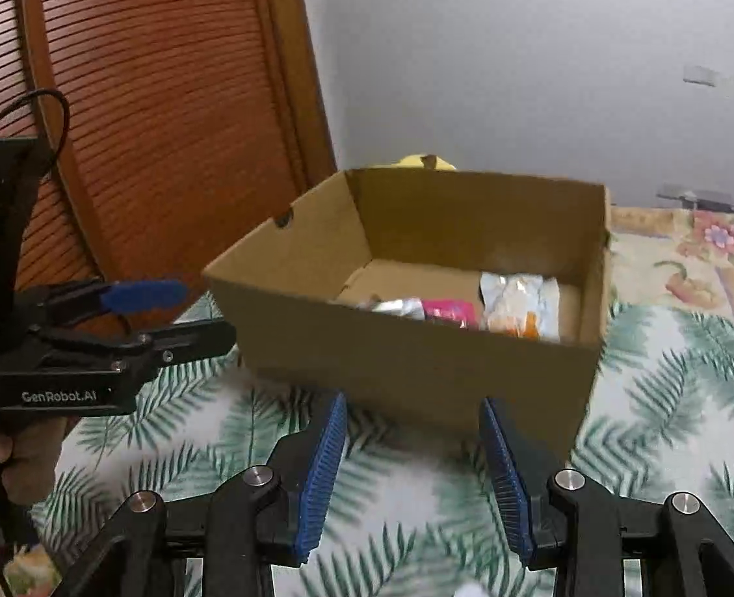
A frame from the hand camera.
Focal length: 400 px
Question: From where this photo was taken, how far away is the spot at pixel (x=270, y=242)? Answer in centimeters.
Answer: ~38.9 centimeters

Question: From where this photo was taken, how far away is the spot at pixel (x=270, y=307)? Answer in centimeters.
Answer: ~29.1 centimeters

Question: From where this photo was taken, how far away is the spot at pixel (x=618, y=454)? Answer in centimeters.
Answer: ~23.8 centimeters

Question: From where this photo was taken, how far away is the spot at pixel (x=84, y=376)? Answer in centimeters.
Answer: ~12.2 centimeters

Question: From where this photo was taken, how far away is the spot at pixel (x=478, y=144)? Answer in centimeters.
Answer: ~189.8 centimeters

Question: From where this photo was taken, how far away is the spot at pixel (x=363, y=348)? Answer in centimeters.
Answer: ~26.6 centimeters

